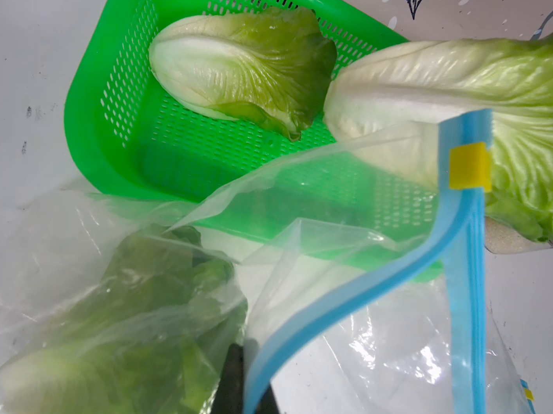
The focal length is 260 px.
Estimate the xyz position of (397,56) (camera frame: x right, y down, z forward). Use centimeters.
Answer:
(7.8, -9.3, 18.6)

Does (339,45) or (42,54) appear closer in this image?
(42,54)

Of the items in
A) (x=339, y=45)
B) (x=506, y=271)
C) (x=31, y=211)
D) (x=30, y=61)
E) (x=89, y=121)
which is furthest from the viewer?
(x=506, y=271)

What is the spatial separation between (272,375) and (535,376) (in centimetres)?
60.4

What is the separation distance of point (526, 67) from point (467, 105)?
0.096ft

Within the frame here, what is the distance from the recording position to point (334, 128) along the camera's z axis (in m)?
0.225

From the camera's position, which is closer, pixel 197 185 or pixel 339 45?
pixel 197 185

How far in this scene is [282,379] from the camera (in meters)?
0.293

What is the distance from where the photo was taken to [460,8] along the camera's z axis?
0.467 m

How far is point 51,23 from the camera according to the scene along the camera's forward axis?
0.249 m

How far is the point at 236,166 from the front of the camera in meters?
0.313

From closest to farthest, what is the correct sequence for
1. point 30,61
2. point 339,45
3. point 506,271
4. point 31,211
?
point 31,211 < point 30,61 < point 339,45 < point 506,271

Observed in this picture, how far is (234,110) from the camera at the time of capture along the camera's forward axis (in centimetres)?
26.8

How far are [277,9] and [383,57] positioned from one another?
0.463 feet

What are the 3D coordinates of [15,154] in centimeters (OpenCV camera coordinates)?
(-24.6, -4.6, 21.4)

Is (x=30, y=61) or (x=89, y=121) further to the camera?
(x=30, y=61)

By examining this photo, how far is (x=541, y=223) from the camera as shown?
0.164 meters

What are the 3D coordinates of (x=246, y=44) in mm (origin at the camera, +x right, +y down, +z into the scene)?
(-30, -144, 246)

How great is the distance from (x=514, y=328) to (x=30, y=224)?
2.221 ft

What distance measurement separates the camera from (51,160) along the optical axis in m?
0.227

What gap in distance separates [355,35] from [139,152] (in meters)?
0.282

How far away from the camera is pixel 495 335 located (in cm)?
45.7

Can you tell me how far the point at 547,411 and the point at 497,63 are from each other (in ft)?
1.858
